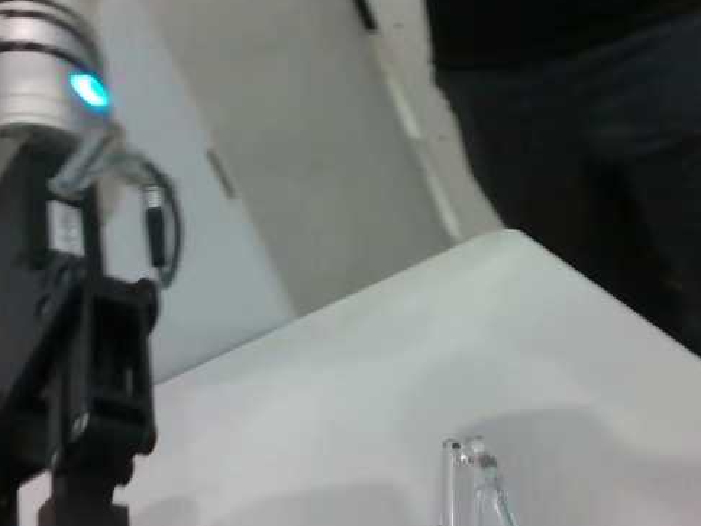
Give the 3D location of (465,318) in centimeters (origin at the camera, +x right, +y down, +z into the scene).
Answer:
(7.8, 3.8, 60.5)

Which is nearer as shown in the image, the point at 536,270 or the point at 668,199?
the point at 536,270

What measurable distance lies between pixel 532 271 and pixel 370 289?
14.2 cm

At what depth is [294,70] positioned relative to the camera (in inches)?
64.62

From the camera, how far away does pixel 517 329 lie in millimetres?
563

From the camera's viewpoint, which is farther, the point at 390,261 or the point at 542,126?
the point at 390,261

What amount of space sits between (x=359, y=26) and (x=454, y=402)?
50.11 inches

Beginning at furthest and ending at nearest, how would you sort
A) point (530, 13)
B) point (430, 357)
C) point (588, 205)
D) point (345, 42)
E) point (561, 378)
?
point (345, 42)
point (588, 205)
point (530, 13)
point (430, 357)
point (561, 378)

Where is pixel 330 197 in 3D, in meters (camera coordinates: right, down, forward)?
(-0.038, -0.127, 1.710)

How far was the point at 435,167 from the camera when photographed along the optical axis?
5.718ft

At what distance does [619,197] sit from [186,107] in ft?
1.589

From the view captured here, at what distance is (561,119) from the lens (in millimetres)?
887

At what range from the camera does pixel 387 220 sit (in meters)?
1.759

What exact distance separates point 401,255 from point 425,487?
4.391 feet

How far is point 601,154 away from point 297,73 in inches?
34.18

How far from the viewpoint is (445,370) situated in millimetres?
554

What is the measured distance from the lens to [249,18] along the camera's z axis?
1.595m

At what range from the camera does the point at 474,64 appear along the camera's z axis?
0.915 metres

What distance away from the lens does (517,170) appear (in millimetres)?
971

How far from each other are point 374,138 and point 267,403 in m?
1.163

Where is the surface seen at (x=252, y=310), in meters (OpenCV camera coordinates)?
(-0.079, 0.039, 0.709)

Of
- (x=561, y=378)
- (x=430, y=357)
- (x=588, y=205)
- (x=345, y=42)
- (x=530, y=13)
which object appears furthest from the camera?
(x=345, y=42)
